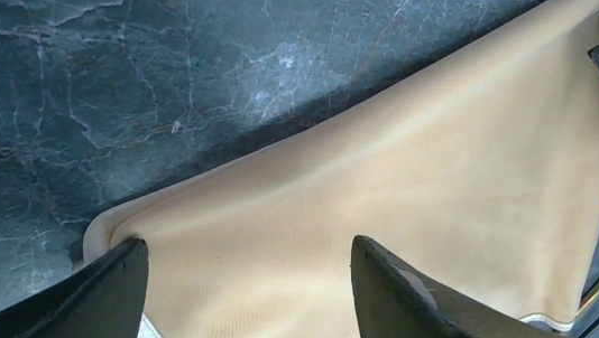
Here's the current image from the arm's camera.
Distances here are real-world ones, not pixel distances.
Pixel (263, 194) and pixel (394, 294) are 6.4 centimeters apart.
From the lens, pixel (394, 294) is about 10.5 centimeters away.
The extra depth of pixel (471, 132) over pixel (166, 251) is 5.3 centimeters.
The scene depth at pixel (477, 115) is 20.1 centimeters.
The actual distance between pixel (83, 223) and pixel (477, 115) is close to 15.2 centimeters.
